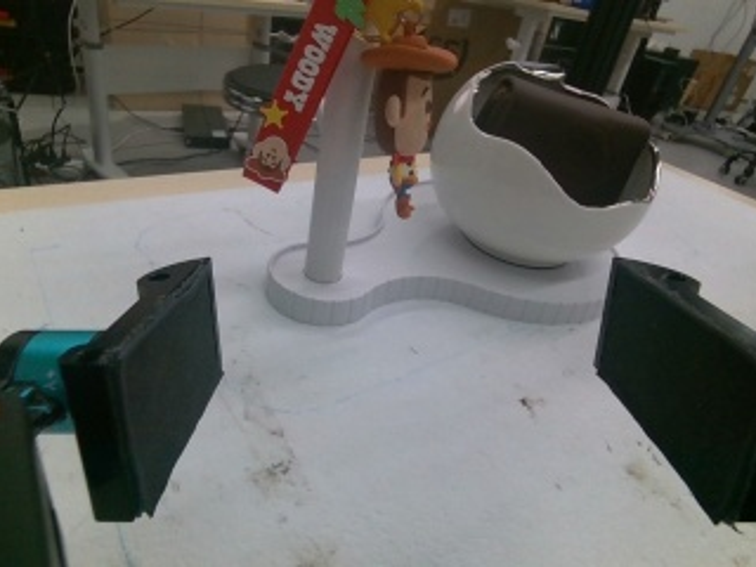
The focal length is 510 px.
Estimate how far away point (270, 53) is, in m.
1.942
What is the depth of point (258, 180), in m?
0.211
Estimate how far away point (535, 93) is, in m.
0.297
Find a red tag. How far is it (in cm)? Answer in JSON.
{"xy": [327, 29], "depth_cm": 19.1}
